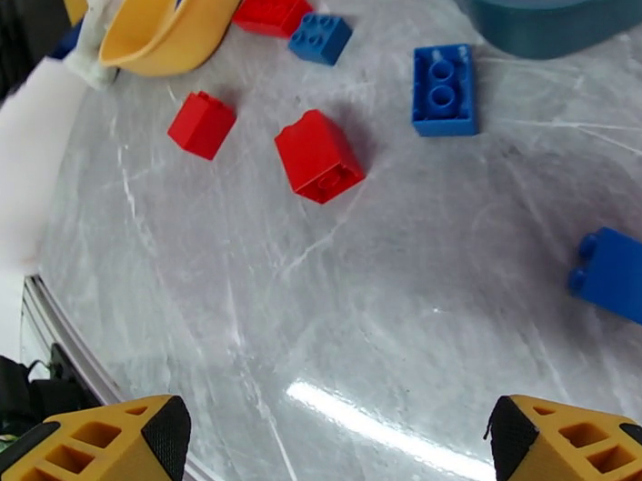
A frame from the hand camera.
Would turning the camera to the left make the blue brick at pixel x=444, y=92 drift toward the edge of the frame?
yes

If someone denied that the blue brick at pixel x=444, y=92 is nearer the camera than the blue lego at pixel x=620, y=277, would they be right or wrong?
right

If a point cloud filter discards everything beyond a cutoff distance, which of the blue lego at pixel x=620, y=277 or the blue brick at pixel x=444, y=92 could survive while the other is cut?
the blue lego

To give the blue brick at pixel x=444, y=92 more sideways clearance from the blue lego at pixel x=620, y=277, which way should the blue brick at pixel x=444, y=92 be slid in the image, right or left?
left

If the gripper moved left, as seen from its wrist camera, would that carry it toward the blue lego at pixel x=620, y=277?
no

